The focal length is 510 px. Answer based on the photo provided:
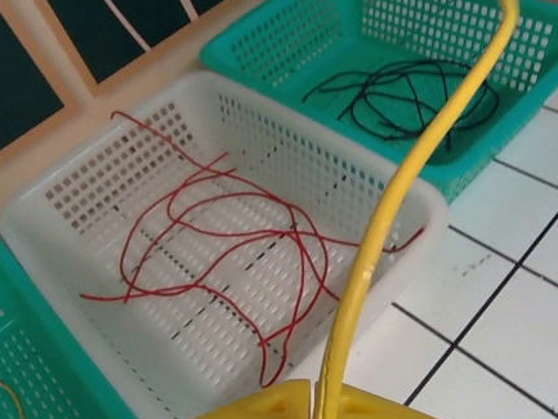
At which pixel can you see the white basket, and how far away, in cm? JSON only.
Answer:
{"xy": [44, 213], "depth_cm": 50.4}

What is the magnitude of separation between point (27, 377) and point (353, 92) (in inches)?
18.82

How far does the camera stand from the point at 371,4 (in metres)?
0.669

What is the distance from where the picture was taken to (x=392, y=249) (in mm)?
455

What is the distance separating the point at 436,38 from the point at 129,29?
36.2 cm

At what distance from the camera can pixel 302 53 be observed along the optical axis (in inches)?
26.63

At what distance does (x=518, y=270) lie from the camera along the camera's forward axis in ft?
1.451

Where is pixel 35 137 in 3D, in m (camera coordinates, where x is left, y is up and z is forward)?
(0.262, 0.077, 0.558)

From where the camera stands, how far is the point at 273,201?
0.554 metres

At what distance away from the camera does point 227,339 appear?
0.459 m

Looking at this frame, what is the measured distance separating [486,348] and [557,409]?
6.6 centimetres

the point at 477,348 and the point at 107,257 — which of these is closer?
the point at 477,348

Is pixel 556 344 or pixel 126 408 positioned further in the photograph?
pixel 556 344

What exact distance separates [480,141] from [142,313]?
34.5cm

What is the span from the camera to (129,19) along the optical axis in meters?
0.571

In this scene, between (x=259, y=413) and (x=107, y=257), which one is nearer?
(x=259, y=413)

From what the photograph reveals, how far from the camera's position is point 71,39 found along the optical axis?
538 millimetres

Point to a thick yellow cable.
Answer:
[380, 223]

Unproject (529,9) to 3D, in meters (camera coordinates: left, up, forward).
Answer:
(-0.259, 0.207, 0.518)
